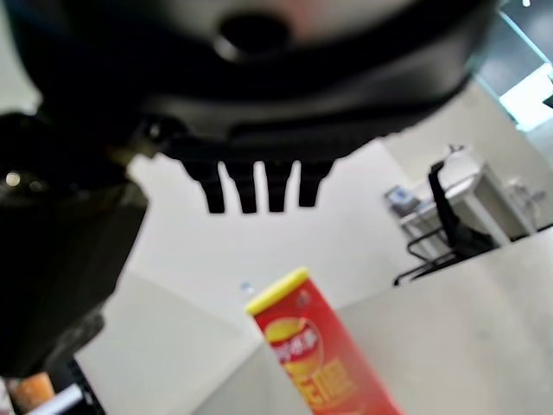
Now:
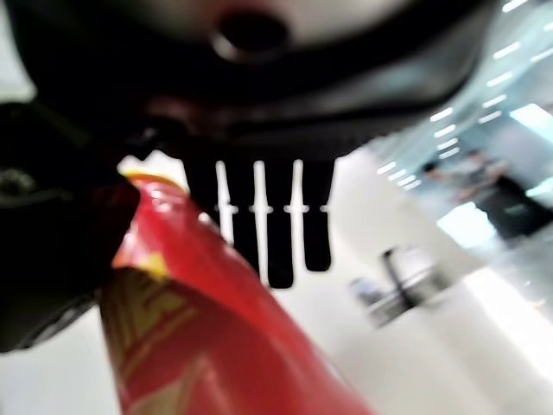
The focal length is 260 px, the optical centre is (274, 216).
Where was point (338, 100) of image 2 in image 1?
on the gripper
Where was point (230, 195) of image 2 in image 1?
moved
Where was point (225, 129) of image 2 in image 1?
on the gripper
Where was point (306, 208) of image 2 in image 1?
moved
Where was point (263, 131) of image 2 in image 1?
on the gripper
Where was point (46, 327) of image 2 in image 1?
on the gripper
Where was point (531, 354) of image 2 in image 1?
out of view
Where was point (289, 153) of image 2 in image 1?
on the gripper
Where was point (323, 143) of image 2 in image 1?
on the gripper
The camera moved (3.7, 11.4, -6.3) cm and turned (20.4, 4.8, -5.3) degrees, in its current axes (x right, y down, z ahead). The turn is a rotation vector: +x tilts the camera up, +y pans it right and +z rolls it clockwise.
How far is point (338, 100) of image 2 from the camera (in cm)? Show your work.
Same point in image 1: it moves with the camera, so can't triangulate
Depth ≈ 5.5 cm
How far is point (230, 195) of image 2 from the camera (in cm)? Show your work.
Same point in image 1: it moved, so can't triangulate
Depth ≈ 10.5 cm
